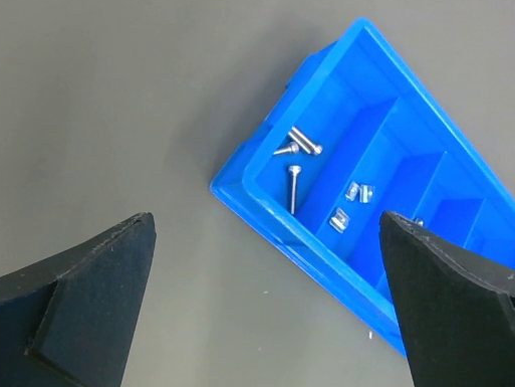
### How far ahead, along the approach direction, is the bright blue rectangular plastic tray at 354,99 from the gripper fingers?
around 26.0 centimeters

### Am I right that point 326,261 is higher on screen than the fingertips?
no

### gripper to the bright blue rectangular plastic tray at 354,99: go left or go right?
right

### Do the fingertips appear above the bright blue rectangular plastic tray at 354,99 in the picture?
no

